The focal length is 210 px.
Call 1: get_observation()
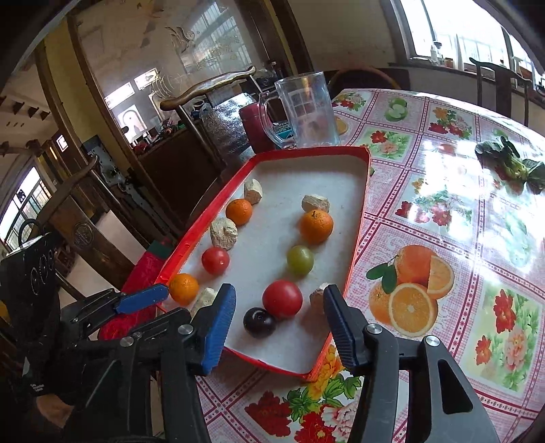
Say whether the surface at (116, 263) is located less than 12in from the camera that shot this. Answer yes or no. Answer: no
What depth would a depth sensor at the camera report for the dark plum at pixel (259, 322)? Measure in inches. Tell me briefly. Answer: Estimated at 6.1in.
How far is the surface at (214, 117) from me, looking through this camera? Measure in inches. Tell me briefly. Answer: About 25.0in.
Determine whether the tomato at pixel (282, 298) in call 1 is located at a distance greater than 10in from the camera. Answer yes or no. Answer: no
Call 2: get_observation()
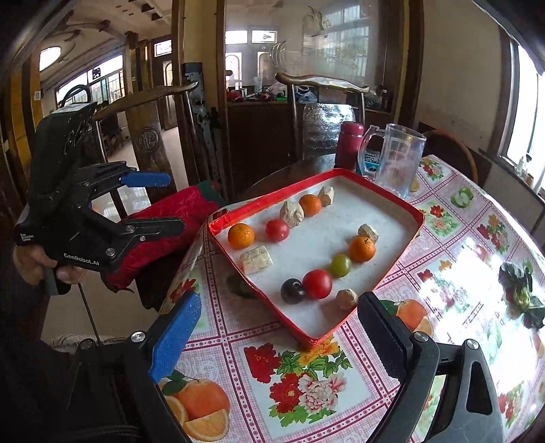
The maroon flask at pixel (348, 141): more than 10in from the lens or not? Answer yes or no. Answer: yes
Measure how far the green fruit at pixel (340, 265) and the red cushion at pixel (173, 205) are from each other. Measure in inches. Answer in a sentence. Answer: That's roughly 25.1in.
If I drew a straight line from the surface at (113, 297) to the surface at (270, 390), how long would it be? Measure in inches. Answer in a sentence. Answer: That's roughly 49.9in.
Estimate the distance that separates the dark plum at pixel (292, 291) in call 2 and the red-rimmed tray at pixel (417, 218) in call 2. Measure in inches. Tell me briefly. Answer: Around 10.6in.
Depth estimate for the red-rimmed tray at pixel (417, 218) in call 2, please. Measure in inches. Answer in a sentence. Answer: The camera is 12.3in from the red-rimmed tray at pixel (417, 218) in call 2.
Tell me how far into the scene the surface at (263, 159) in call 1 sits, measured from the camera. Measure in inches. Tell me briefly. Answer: Approximately 14.5in.
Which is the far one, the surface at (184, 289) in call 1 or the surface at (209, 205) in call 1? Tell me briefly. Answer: Probably the surface at (209, 205) in call 1.
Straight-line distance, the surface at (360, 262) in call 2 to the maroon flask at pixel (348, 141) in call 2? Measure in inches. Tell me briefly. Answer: Best guess: 15.1in.
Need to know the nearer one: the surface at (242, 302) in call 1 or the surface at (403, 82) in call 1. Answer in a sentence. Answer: Pretty sure it's the surface at (242, 302) in call 1.
